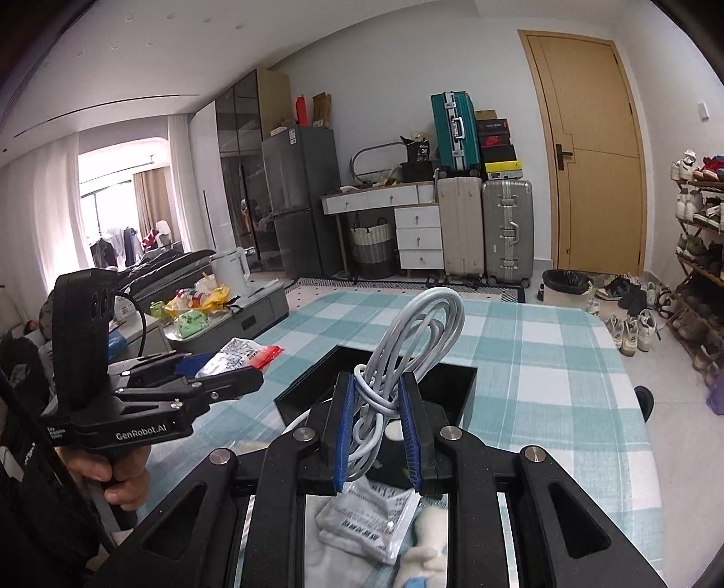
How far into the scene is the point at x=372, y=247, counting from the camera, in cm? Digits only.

214.3

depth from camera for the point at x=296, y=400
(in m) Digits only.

0.282

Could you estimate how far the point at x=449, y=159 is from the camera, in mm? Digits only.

1635

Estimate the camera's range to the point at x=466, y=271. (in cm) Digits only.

189.2

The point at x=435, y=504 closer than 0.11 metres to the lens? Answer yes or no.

No.

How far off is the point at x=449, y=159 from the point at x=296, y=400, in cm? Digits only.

186.3

